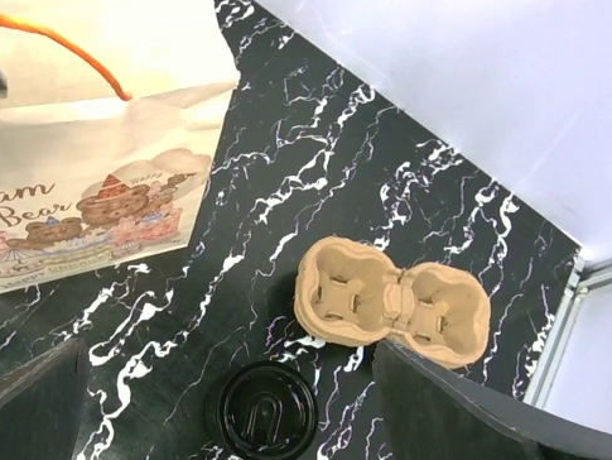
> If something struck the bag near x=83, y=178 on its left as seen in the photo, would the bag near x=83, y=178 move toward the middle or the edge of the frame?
the middle
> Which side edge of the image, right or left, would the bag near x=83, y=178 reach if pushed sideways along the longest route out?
right
